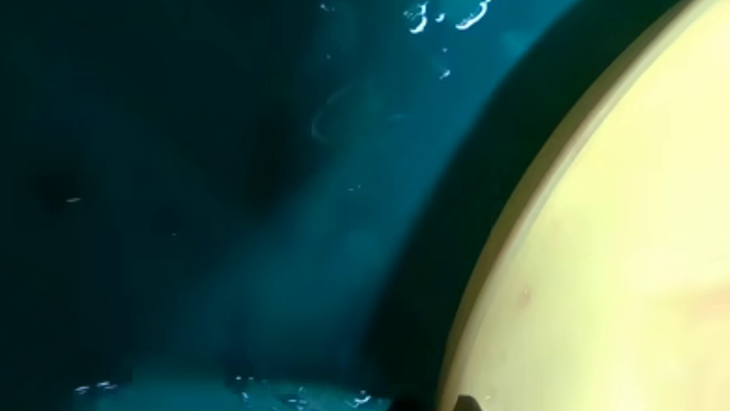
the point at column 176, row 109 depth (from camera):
8.4cm.
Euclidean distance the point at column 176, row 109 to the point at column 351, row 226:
2.9cm.
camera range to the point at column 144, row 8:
8.0cm.
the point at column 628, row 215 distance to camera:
9.3cm.
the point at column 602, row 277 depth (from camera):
9.6cm.
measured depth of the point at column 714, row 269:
9.9cm.
